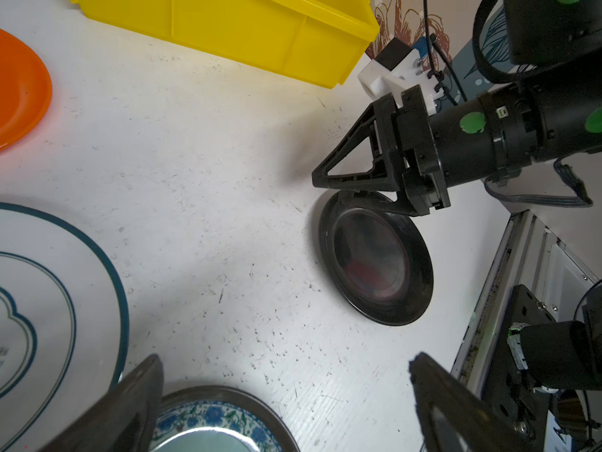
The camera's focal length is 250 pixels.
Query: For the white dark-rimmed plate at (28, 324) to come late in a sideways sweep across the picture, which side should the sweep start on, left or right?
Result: right
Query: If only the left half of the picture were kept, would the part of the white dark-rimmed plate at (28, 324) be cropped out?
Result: no
